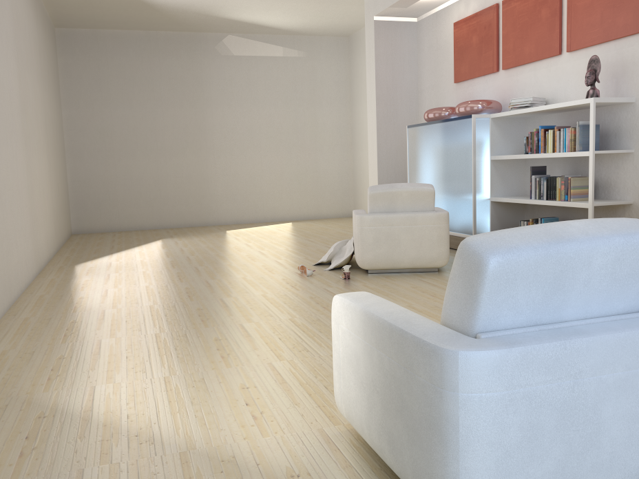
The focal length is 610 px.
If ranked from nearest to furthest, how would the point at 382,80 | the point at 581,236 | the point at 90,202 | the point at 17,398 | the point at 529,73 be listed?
1. the point at 581,236
2. the point at 17,398
3. the point at 529,73
4. the point at 382,80
5. the point at 90,202

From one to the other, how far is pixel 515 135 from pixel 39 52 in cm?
618

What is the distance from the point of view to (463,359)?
1536 millimetres

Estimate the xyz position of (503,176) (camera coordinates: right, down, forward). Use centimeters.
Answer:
(209, -72, 696)

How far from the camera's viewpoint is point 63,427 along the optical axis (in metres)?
2.54

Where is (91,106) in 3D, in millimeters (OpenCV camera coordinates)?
(-4042, -2359, 10795)

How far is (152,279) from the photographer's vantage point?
237 inches

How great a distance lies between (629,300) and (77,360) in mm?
2860

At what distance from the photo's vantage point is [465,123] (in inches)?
273

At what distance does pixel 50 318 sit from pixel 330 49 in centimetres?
895

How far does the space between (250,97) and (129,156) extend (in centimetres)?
252

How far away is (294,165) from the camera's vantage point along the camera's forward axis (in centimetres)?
1203

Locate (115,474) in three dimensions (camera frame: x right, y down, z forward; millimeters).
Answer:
(-713, 821, 2130)

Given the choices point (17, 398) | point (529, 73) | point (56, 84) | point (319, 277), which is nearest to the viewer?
point (17, 398)

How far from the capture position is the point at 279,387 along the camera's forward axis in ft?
9.56

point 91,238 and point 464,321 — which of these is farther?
point 91,238

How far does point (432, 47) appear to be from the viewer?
29.2ft

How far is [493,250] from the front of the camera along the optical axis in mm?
1609

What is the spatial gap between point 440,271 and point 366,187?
236 inches

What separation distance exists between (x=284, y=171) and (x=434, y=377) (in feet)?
34.7

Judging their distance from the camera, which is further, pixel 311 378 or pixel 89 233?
pixel 89 233

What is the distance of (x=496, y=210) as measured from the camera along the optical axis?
6.98m

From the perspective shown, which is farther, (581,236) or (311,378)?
(311,378)
